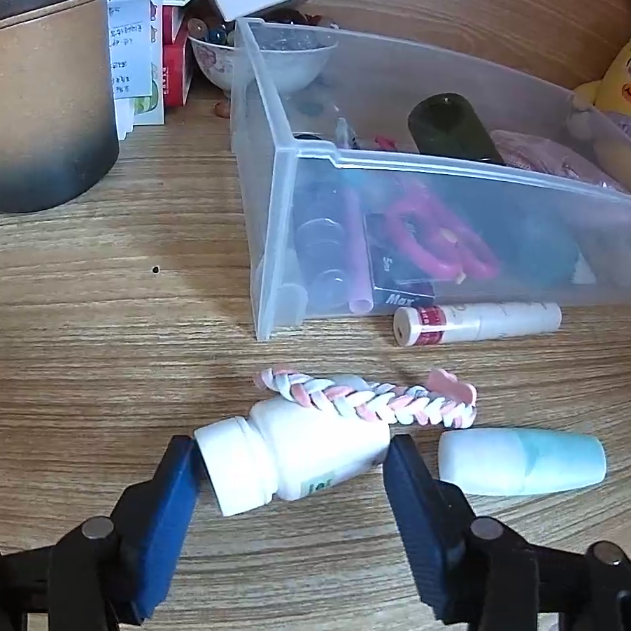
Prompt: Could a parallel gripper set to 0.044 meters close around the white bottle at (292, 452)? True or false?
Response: true

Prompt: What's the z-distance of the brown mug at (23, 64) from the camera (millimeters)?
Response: 121

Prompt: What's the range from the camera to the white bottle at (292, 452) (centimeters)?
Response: 10.2

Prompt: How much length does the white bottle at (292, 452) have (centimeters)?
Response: 4.1

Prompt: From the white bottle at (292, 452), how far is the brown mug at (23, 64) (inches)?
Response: 6.9

